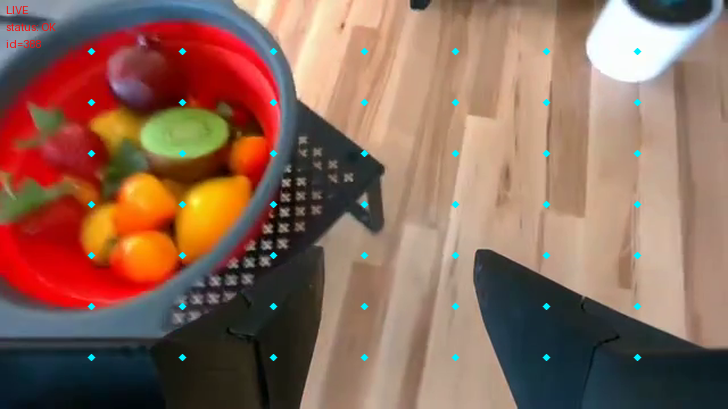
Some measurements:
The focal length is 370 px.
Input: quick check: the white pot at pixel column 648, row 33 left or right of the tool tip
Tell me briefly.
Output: Pretty sure it's right.
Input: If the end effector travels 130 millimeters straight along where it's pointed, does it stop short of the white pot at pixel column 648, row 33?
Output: yep
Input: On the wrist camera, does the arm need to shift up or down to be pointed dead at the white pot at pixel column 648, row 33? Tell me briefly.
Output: The answer is up.
